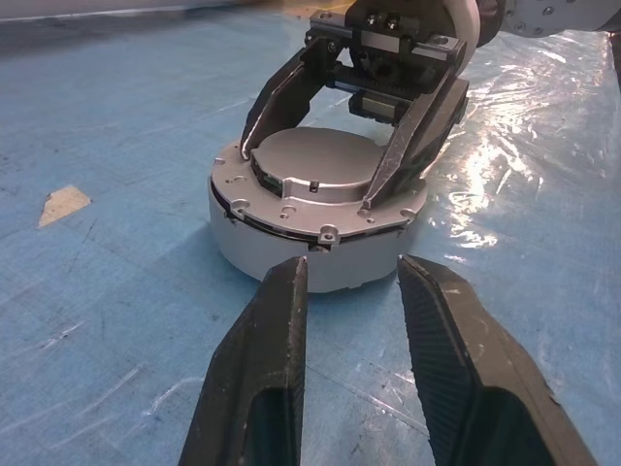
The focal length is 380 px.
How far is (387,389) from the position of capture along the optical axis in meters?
0.13

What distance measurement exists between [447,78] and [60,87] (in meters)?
0.33

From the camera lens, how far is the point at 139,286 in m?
0.16

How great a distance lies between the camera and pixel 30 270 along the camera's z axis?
6.44 inches

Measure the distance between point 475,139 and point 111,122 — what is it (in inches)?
11.19

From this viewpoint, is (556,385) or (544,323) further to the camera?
(544,323)

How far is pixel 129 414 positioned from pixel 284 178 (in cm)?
9.5

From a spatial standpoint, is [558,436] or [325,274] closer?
[558,436]

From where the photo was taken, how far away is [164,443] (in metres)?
0.11

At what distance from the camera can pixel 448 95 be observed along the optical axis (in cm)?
16.0

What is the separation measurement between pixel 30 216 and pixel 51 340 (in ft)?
0.28

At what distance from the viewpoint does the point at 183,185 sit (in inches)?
8.78

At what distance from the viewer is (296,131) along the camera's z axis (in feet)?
0.60

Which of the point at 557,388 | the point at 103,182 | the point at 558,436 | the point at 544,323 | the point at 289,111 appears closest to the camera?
the point at 558,436

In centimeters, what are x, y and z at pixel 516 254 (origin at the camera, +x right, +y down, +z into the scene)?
(10.7, 0.9, 19.9)

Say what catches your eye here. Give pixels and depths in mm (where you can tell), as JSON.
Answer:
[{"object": "lid", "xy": [316, 181], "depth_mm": 148}, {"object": "motor housing", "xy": [292, 254]}]

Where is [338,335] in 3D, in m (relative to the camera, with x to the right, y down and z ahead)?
(0.011, 0.038, 0.150)

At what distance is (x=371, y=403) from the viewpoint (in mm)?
129
